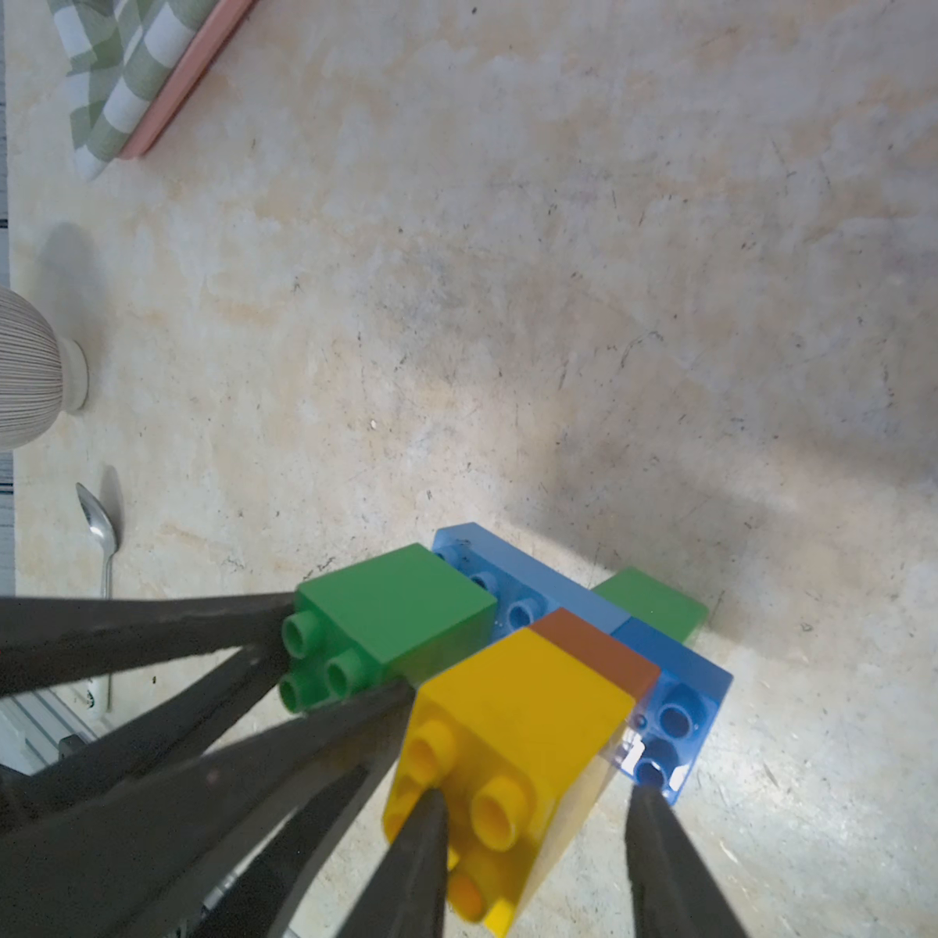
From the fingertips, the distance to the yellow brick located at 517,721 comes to 0.7 in.
